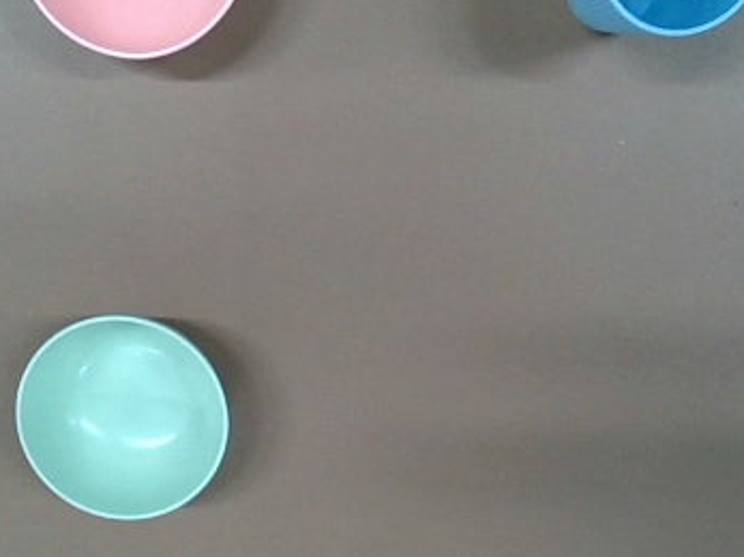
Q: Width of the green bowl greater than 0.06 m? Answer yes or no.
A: Yes
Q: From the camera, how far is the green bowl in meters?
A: 0.567
